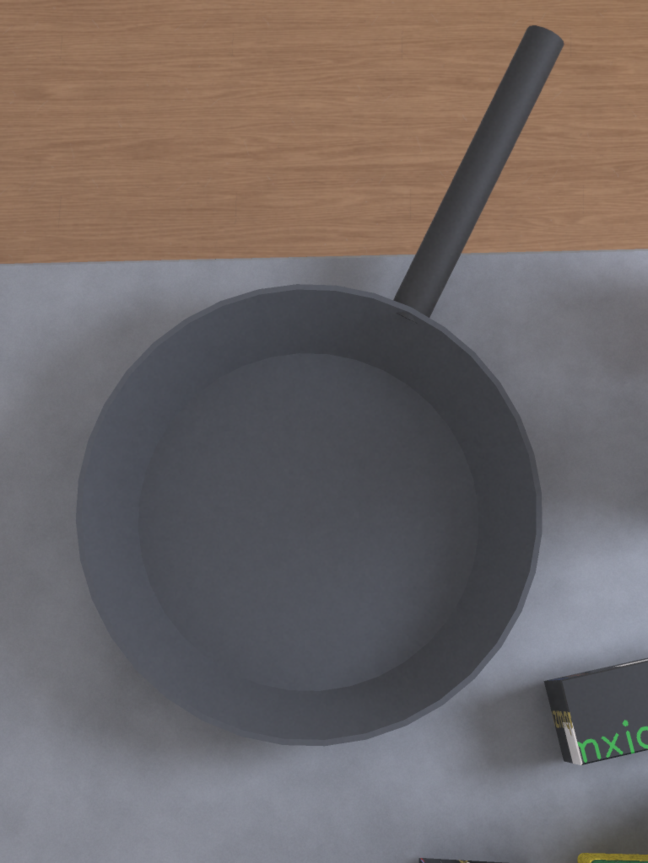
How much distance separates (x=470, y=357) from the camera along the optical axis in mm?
673

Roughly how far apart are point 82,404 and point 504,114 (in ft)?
0.92

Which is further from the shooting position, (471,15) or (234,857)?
(471,15)

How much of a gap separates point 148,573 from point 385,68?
1.26 m

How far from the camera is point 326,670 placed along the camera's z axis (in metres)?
0.68

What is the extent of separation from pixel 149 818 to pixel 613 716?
24.5 centimetres

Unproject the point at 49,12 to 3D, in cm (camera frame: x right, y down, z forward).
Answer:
(-38.6, -59.1, 178.9)

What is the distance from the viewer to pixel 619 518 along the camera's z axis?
0.70m

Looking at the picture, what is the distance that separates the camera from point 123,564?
670mm

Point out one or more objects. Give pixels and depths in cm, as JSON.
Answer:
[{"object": "pan", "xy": [321, 490], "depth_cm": 69.7}]

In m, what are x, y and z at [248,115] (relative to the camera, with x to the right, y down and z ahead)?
(-0.105, -0.439, 1.765)

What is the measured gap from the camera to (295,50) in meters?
1.79

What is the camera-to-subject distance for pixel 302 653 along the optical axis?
0.68 metres

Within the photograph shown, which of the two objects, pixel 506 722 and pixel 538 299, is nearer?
pixel 506 722

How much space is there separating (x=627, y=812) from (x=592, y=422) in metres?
0.21

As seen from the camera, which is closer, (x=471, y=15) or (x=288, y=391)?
(x=288, y=391)

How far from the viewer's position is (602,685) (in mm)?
642

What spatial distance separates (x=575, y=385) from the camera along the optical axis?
2.354ft
